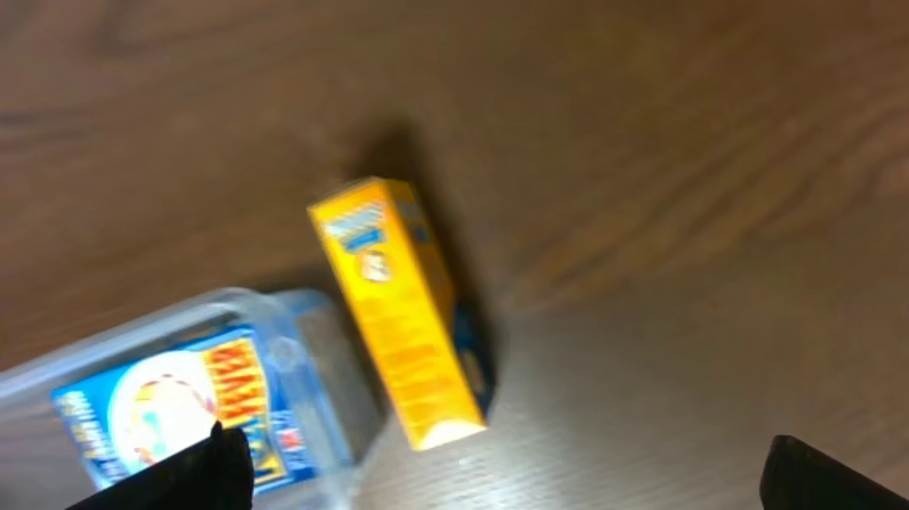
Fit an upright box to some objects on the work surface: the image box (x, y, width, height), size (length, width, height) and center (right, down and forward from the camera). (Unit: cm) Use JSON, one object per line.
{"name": "yellow box", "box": [309, 178, 184, 271], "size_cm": [14.1, 4.9, 5.8], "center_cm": [-2.2, 3.0, 29.9]}

